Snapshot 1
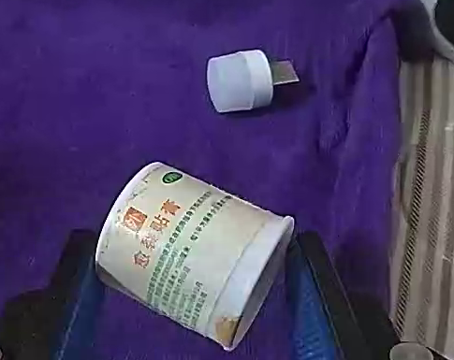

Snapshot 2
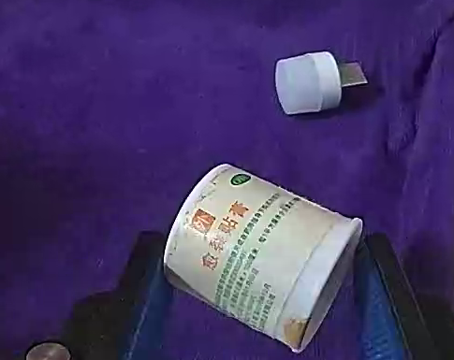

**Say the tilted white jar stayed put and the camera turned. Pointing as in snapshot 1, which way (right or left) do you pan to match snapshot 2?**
left

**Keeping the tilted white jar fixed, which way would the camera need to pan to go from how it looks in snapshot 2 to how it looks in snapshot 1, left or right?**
right

